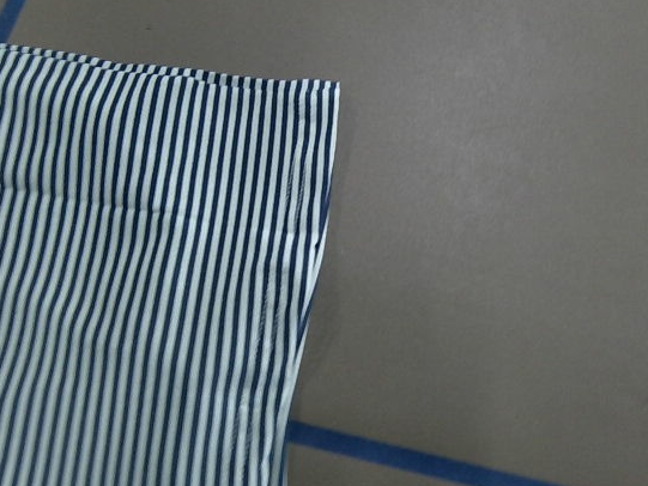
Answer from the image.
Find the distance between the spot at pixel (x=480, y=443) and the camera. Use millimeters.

258 mm

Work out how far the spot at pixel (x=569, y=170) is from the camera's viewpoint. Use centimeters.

29.8 cm

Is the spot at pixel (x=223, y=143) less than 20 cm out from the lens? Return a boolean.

false

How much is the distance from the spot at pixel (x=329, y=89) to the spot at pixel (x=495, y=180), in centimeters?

10.0 cm

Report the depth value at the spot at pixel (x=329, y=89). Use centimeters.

29.4 cm

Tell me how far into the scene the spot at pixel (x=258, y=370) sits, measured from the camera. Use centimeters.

25.5 cm

